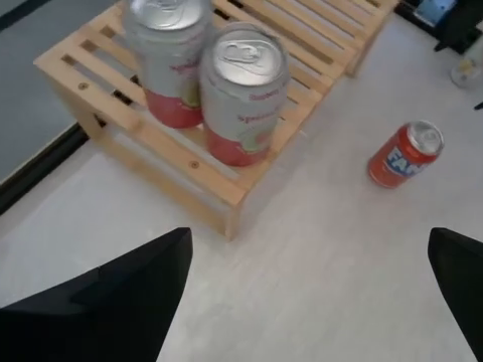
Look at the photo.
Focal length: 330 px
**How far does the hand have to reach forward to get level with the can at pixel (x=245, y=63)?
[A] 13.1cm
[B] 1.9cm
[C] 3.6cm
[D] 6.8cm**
[A] 13.1cm

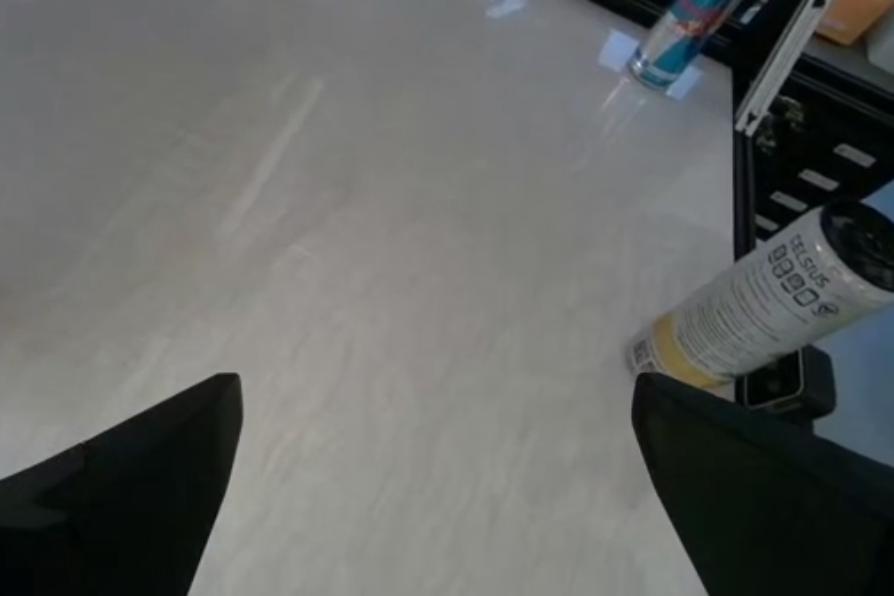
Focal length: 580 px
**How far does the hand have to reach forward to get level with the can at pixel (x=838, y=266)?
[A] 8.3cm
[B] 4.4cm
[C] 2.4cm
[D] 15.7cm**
[D] 15.7cm

